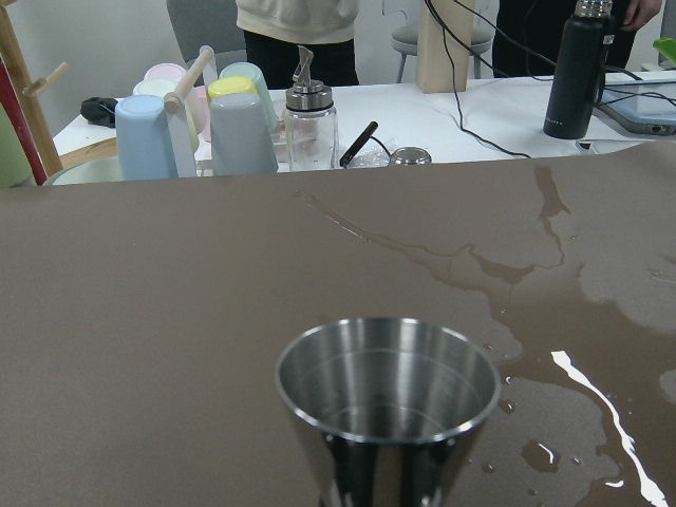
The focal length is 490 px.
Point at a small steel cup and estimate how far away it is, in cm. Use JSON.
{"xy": [388, 396], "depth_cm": 21.4}
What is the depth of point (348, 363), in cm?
21.4
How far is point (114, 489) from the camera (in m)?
0.224
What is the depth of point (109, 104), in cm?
95.3
